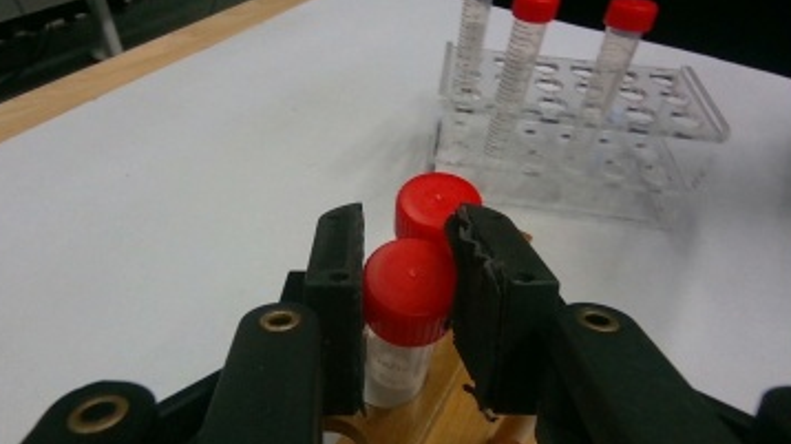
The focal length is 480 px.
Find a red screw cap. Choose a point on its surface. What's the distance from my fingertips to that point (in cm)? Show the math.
Where the fingertips would meet: pixel (405, 262), depth ≈ 11.4 cm
Red screw cap: pixel (535, 5), depth ≈ 23.1 cm
Ahead = object depth − fingertip depth = 23.1 − 11.4 = 11.7 cm
Right of the fingertips ≈ 7.3 cm
Down from the fingertips ≈ -11.7 cm
Distance = √(ahead² + right² + down²) = √(11.7² + 7.3² + (-11.7)²) = 18.1 cm
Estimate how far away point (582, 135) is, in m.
0.27
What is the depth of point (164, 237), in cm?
28.7
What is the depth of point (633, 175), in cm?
27.9
